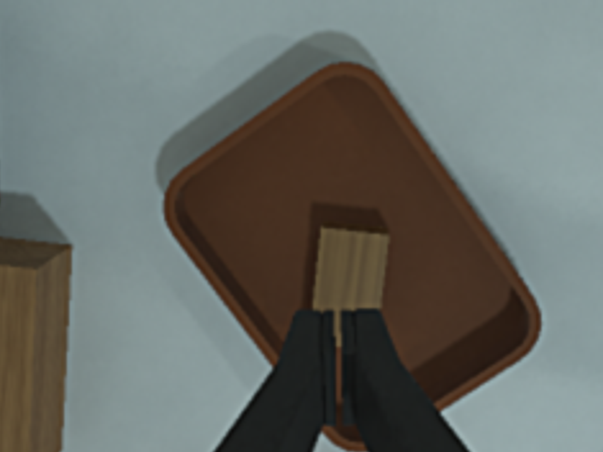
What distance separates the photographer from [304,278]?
416 mm

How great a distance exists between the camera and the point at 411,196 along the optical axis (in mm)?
404

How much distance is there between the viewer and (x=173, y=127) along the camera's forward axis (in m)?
0.409

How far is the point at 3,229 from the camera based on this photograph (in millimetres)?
426
